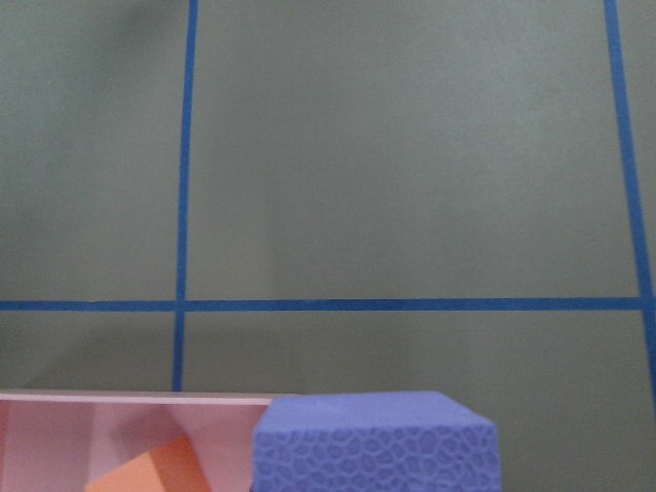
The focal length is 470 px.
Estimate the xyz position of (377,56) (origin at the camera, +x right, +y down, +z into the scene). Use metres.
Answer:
(0.047, -0.178, 0.449)

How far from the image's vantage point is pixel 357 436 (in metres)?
0.122

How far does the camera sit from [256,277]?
1.430 feet

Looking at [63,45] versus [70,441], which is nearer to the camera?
[70,441]

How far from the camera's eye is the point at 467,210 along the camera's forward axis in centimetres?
40.6

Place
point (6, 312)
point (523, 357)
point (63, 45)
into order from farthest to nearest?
1. point (63, 45)
2. point (6, 312)
3. point (523, 357)

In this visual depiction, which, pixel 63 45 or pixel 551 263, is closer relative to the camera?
pixel 551 263

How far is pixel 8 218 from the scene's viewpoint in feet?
1.661

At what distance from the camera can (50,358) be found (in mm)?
465

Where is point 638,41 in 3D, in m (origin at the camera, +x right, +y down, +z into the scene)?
(0.265, -0.174, 0.402)

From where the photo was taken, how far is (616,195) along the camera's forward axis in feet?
1.259

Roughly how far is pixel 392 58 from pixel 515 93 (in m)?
0.116

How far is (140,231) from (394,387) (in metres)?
0.286

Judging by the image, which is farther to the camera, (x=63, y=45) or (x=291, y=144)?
(x=63, y=45)

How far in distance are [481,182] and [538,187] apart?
4.6 cm

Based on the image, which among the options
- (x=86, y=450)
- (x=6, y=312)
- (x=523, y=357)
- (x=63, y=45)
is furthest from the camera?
(x=63, y=45)

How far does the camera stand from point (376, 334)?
1.326 ft

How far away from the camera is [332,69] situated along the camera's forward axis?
457mm

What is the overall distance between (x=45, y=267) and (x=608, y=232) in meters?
0.528

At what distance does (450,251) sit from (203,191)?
241 mm

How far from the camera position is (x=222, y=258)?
446 millimetres

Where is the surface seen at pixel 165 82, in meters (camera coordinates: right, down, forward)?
(-0.170, -0.170, 0.495)

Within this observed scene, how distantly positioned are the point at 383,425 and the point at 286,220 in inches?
12.90
